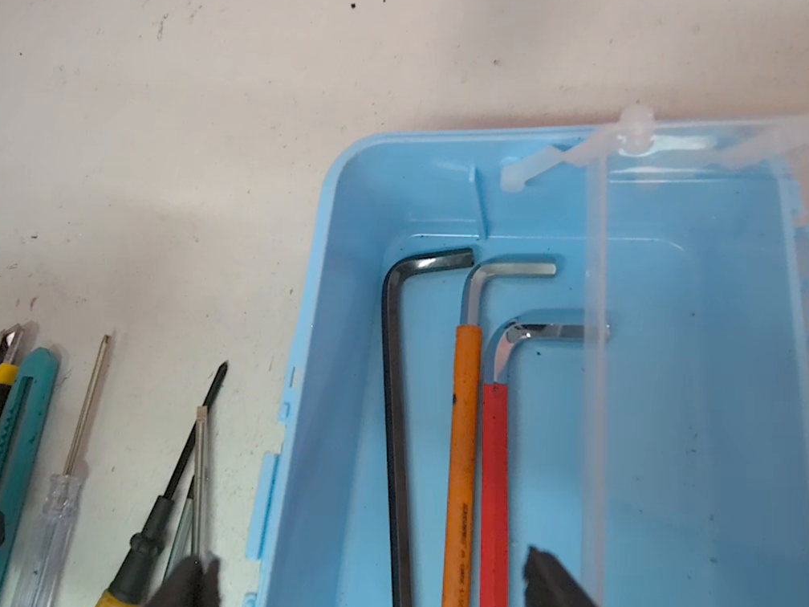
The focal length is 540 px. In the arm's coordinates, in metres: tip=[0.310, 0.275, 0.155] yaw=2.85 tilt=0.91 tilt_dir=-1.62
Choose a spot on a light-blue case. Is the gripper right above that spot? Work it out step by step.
Light-blue case: at (342, 464)
Going straight down, the gripper lands at: (454, 549)
Gap right in the image ≈ -0.043 m
Gap up in the image ≈ 0.031 m
Image right, in the arm's axes = (cos(yaw), sin(yaw)) = (cos(2.85), sin(2.85)) = (-0.958, 0.287)
Image up, in the arm's axes = (-sin(yaw), cos(yaw)) = (-0.287, -0.958)
Move = gap right × image right + gap up × image up = -0.043 × (-0.958, 0.287) + 0.031 × (-0.287, -0.958) = (0.032, -0.042) m
Target = tip + move = (0.310, 0.275) + (0.032, -0.042) = (0.342, 0.233) m
Length of the move = √(0.032² + (-0.042)²) = 0.053 m
Lined up (within 0.02 m)? 0.053 ≥ 0.02, so no
